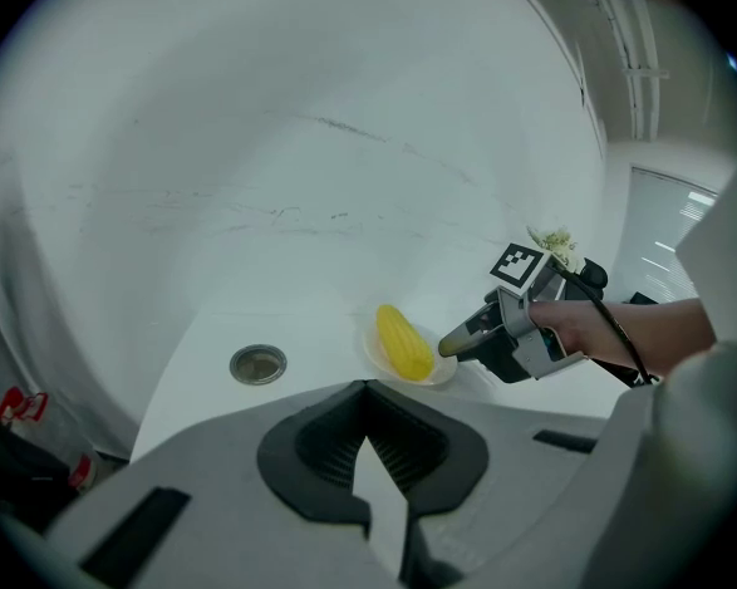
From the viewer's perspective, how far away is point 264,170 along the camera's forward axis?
0.691ft

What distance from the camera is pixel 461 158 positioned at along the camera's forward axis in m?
0.319

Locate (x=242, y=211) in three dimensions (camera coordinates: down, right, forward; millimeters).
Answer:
(-116, -176, 223)

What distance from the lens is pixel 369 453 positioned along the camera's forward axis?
152mm

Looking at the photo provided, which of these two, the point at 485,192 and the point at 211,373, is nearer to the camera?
the point at 211,373

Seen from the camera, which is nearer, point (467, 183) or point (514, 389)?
point (514, 389)

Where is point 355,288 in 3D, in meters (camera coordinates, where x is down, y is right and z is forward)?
(-0.012, -0.023, 0.352)

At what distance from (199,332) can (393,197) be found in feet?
1.242

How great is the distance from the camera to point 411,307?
1.424 ft

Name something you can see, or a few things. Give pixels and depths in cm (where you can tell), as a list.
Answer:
- corn (402,343): 26.5 cm
- plate (447,369)

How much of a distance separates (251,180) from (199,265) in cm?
14.9

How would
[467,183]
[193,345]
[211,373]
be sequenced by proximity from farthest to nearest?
1. [467,183]
2. [193,345]
3. [211,373]

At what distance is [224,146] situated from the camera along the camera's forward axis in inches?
6.81

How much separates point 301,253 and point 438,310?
0.366 meters

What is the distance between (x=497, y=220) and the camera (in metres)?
0.438

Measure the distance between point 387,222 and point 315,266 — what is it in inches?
5.74

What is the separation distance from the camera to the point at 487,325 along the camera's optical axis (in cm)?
22.6

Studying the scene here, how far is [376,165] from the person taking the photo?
268 mm
